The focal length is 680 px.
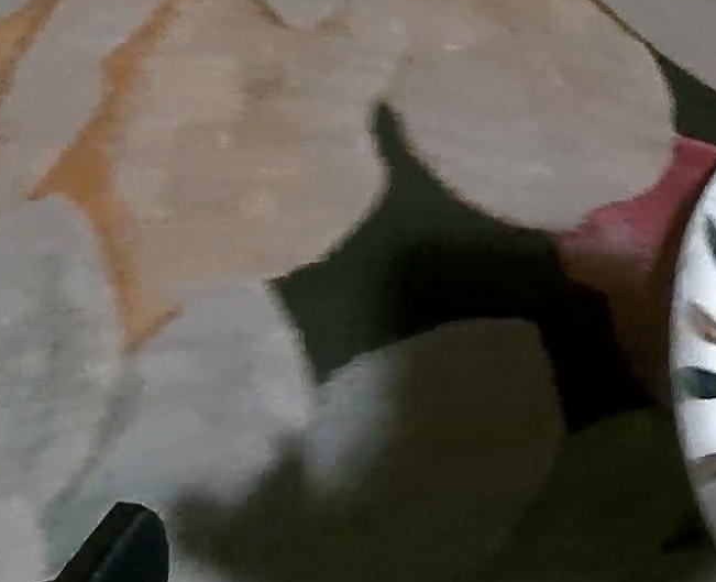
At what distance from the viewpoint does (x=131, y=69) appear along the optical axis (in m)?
0.230

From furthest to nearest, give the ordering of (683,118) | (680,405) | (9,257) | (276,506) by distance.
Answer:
(683,118) > (9,257) > (276,506) > (680,405)

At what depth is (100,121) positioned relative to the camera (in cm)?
22.2

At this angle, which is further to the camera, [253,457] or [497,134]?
[497,134]

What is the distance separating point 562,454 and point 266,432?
87mm

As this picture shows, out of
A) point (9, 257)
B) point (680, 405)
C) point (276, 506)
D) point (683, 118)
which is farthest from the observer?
point (683, 118)

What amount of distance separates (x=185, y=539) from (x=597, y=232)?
160 millimetres

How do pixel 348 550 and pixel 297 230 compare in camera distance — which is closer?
pixel 348 550

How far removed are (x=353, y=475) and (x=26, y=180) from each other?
148 millimetres

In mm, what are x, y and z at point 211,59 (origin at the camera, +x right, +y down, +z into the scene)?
(-54, -83, 231)

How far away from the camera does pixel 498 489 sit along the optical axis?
7.31 inches

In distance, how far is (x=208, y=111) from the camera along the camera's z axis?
22.4 cm

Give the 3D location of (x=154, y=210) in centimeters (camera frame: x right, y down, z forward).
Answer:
(-6.6, -2.6, 21.1)

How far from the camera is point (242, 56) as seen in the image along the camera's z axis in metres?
0.232

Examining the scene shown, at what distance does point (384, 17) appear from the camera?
239mm

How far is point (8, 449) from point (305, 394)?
9.6 cm

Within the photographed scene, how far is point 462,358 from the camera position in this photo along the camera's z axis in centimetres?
19.8

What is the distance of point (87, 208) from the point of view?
0.211 meters

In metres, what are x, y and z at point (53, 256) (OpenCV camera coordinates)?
(-0.100, -0.012, 0.206)

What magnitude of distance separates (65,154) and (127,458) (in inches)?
4.17

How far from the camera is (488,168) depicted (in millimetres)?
219

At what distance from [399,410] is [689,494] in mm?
94

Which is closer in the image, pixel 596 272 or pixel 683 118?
pixel 596 272
